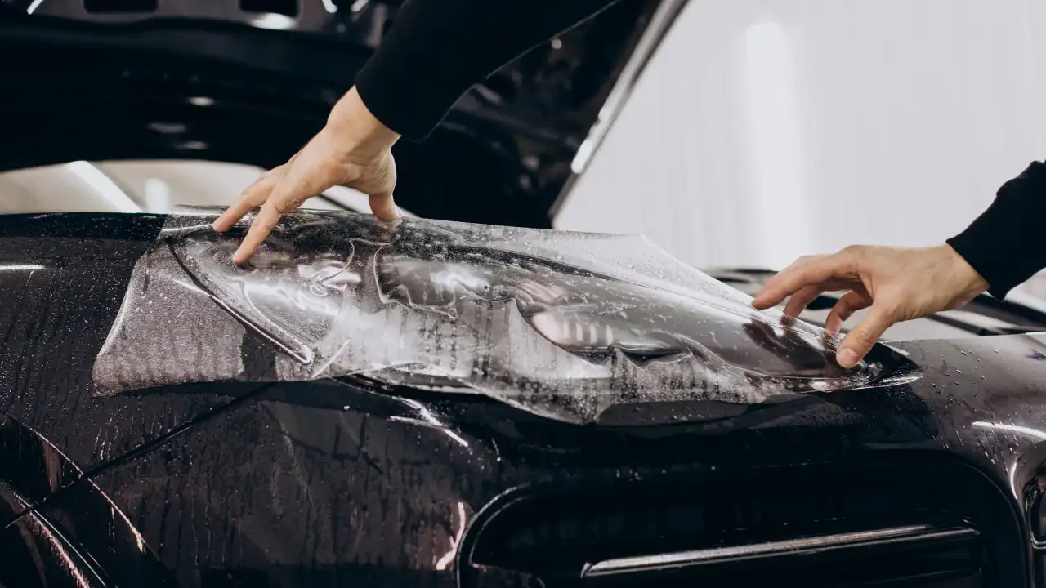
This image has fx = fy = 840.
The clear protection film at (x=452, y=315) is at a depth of 621 mm.
